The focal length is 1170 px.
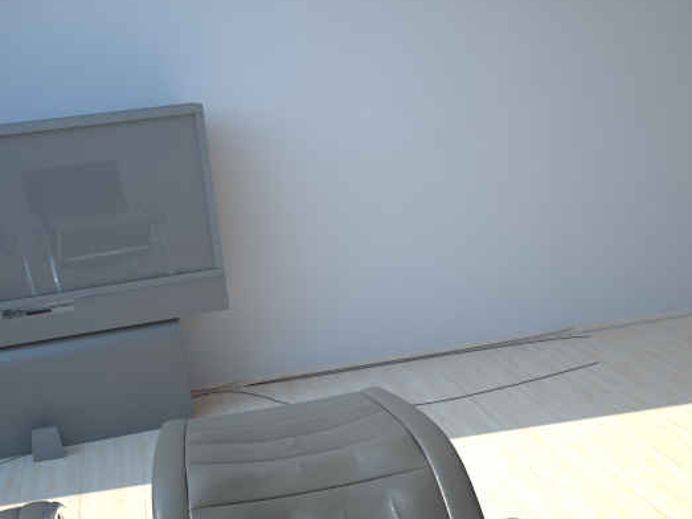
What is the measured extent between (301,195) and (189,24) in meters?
0.98

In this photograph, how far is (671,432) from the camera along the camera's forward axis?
4626 millimetres

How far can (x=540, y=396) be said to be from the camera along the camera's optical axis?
17.3 ft

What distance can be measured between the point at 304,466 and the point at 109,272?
2.80m

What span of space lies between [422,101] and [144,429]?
2.12 meters

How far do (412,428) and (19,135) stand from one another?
2949 millimetres

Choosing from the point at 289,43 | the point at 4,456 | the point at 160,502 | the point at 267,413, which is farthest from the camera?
the point at 289,43

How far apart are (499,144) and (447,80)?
432 mm

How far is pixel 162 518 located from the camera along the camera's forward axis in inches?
101

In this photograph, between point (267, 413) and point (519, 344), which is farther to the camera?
point (519, 344)

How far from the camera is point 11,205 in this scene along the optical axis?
17.0 ft

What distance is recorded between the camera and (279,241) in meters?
5.90

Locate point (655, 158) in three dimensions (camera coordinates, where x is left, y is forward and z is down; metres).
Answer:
(-1.65, 6.23, -0.54)

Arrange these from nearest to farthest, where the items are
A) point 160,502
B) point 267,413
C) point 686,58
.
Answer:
1. point 160,502
2. point 267,413
3. point 686,58

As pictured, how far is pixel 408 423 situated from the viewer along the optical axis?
2866mm

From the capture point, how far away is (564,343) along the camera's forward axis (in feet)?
20.1

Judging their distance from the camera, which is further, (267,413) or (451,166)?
(451,166)

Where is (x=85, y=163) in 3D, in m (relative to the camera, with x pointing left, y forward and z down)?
(1.15, 5.23, -0.42)

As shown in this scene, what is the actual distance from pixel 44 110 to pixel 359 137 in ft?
4.97

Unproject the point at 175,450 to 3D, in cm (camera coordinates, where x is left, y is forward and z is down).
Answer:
(41, 285, 46)

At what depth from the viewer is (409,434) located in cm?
280

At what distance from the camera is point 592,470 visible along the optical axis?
432 centimetres

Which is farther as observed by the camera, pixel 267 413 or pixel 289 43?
pixel 289 43
